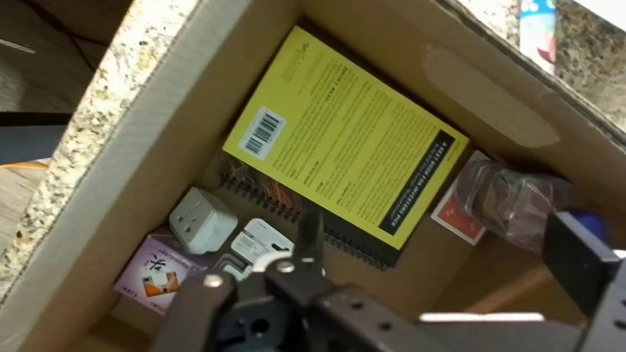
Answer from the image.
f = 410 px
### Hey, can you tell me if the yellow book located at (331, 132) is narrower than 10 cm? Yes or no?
No

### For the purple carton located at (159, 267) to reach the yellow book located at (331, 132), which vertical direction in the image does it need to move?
Up

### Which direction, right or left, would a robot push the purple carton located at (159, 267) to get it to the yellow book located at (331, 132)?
Right

